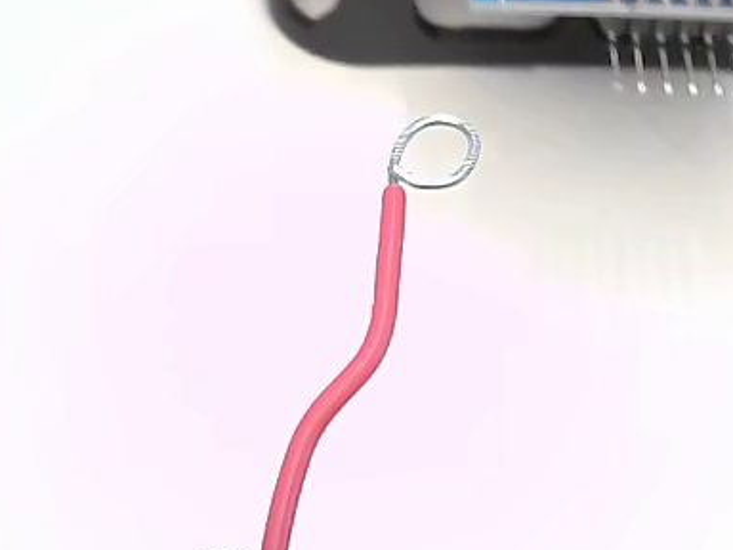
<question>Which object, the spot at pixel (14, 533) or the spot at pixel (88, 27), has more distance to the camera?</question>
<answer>The spot at pixel (88, 27).</answer>
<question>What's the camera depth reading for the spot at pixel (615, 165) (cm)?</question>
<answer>About 32.4 centimetres.</answer>
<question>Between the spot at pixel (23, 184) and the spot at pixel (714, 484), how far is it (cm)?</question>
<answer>About 19.0 centimetres.</answer>
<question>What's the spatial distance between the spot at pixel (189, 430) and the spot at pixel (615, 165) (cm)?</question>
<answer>About 12.3 centimetres.</answer>
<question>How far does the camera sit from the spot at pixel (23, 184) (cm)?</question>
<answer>About 33.6 centimetres.</answer>
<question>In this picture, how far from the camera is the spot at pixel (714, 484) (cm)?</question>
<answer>About 27.9 centimetres.</answer>
